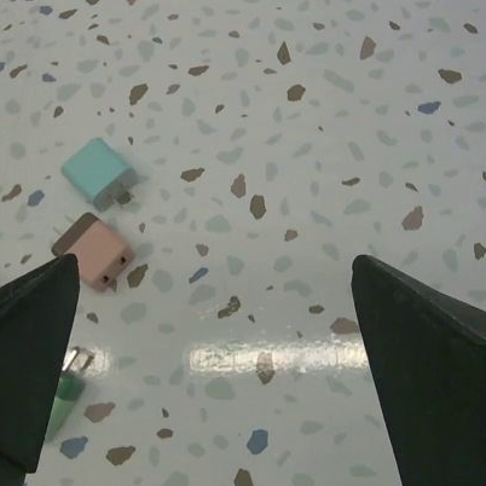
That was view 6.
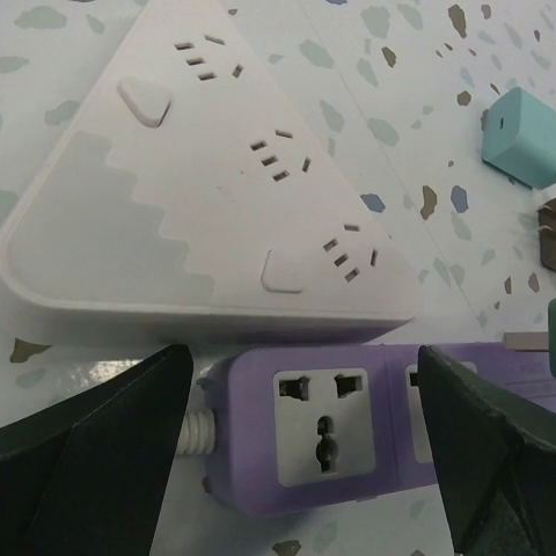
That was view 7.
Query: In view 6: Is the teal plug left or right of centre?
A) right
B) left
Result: B
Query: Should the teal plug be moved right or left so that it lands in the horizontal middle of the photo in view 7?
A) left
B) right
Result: A
